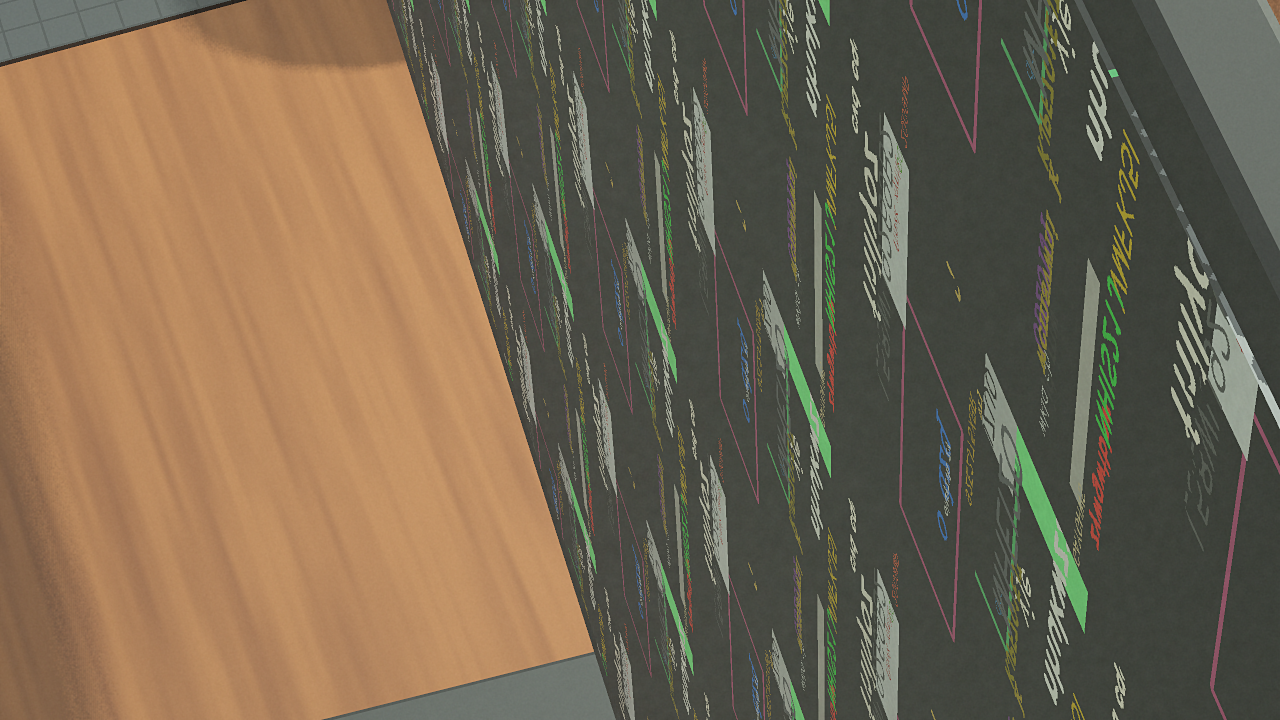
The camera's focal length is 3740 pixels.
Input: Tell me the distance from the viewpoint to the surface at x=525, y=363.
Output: Roughly 0.644 metres
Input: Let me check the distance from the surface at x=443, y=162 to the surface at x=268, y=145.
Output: Roughly 0.145 metres
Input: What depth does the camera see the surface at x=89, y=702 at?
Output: Roughly 0.751 metres
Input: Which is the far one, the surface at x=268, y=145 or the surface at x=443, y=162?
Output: The surface at x=268, y=145
